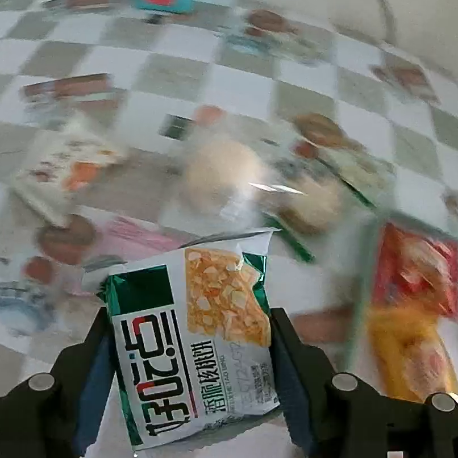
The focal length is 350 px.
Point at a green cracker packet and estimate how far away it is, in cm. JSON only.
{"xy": [188, 312], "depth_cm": 10.1}
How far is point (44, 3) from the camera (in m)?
0.368
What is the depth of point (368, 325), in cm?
22.6
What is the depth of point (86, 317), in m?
0.231
